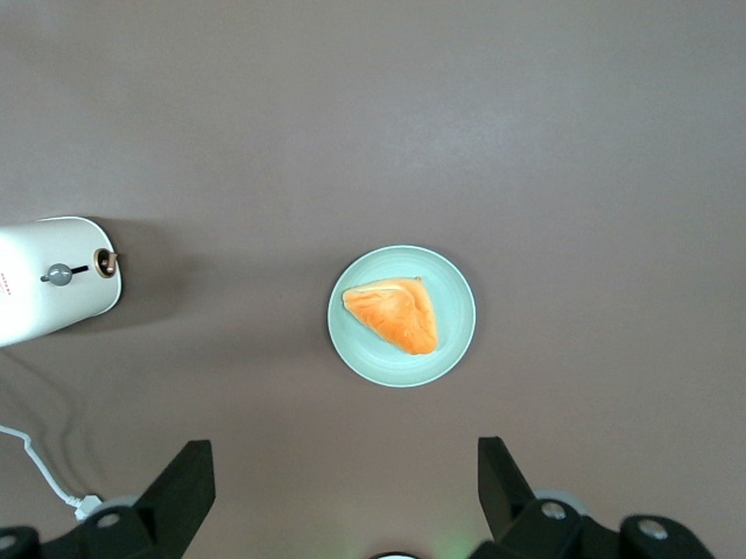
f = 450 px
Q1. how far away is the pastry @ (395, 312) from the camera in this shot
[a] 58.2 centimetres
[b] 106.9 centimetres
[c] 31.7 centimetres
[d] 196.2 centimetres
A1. a

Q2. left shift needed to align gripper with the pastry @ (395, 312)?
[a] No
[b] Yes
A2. a

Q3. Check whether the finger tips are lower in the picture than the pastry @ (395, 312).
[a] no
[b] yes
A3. b

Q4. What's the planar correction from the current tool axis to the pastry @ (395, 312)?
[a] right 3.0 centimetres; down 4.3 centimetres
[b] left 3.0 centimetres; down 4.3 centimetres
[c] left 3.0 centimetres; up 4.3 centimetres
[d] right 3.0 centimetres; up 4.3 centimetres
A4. a

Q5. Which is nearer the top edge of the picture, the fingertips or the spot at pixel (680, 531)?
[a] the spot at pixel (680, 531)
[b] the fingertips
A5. b

